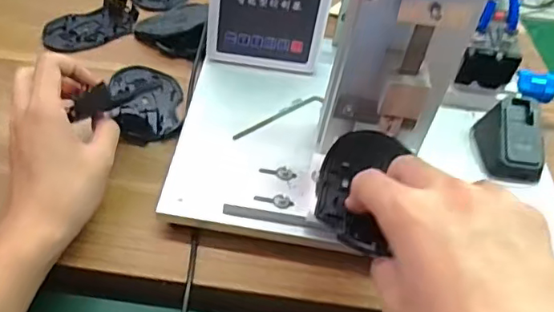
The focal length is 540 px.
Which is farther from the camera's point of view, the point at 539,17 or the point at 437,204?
the point at 539,17

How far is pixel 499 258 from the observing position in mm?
256

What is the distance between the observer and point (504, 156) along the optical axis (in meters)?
0.458

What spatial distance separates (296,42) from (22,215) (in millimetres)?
303

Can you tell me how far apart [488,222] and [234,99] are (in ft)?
0.933

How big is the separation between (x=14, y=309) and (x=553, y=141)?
50.0 centimetres

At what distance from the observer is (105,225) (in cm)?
39.6

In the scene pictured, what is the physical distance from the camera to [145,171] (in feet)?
1.477

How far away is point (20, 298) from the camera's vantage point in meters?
0.318

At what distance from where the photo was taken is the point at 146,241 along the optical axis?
0.395 metres

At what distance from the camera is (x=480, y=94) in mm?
520

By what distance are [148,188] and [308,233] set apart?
13.7cm

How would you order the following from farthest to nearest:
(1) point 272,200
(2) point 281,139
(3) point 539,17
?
(3) point 539,17 → (2) point 281,139 → (1) point 272,200

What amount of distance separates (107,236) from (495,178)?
31.1cm

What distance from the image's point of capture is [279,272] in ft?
1.279

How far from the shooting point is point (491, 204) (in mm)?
269

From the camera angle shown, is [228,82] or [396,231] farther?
[228,82]

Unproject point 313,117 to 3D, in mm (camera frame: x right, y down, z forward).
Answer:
(29, -33, 480)

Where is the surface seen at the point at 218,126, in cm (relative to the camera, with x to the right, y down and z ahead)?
(-5.2, -2.6, 47.0)

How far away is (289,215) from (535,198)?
19.2 centimetres

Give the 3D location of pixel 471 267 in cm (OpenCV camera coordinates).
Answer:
(8.5, 5.0, 25.5)

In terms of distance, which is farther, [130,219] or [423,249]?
[130,219]

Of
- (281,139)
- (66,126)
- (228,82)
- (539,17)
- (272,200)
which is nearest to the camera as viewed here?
(66,126)
